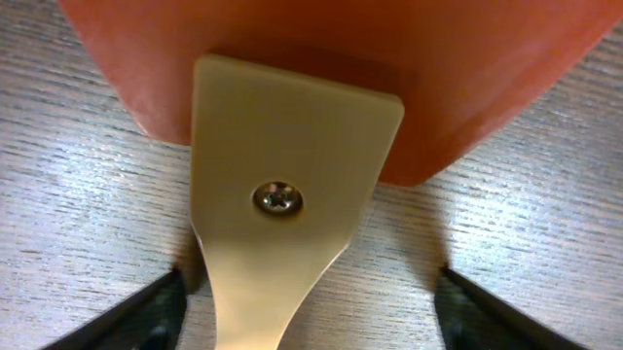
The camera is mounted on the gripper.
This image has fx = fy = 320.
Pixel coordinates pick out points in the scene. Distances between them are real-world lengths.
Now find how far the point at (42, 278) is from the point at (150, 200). Around 0.051 metres.
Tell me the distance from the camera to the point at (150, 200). Around 0.081 metres.
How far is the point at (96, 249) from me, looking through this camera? Around 0.089 metres.
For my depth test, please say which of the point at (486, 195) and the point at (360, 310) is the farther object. The point at (360, 310).
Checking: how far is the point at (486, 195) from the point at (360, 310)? Around 0.054 metres.
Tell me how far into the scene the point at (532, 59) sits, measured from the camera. Around 0.051 metres.
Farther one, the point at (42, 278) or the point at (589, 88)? The point at (42, 278).
